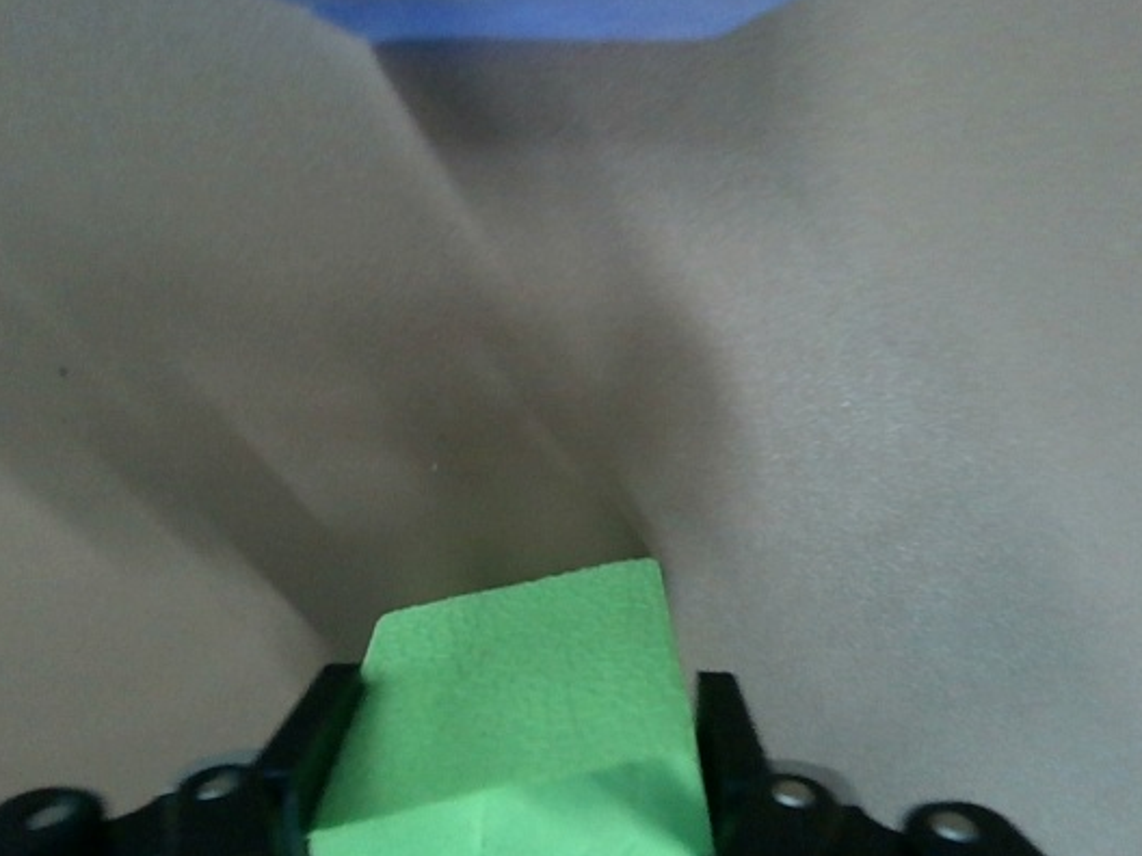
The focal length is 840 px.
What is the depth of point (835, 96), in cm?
14.3
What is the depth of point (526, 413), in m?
0.163
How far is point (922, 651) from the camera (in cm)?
18.3
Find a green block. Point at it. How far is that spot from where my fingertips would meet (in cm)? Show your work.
Where the fingertips would meet: at (529, 732), depth ≈ 16.4 cm
Green block: at (515, 783), depth ≈ 12.2 cm
Ahead = object depth - fingertip depth = 12.2 - 16.4 = -4.2 cm
Right of the fingertips ≈ 0.1 cm
Down from the fingertips ≈ -0.8 cm
Distance = sqrt(ahead^2 + right^2 + down^2) = sqrt((-4.2)^2 + 0.1^2 + (-0.8)^2) = 4.3 cm
